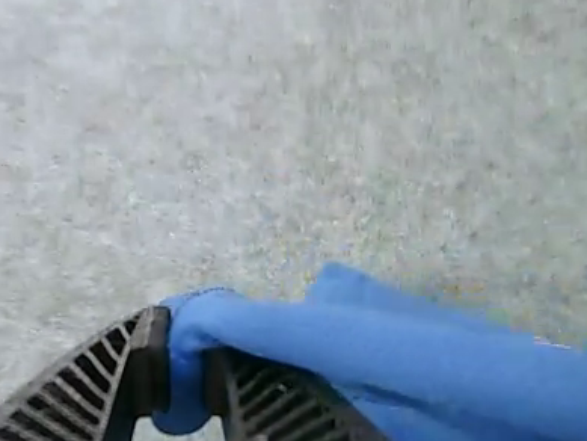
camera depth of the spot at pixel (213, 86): 43 cm
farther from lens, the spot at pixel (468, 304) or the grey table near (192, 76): the grey table near (192, 76)
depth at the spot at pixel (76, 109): 43 cm
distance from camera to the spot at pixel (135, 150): 42 cm
